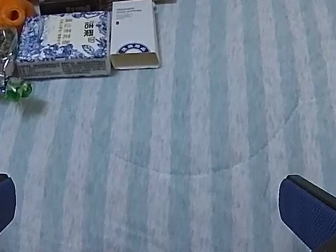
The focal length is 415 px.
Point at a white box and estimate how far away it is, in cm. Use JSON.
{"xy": [135, 35], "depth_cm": 28.3}
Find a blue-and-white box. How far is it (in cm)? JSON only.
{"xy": [67, 46], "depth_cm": 26.9}
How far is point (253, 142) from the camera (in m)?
0.245
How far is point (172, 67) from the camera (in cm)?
28.4
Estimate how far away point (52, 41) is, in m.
0.272
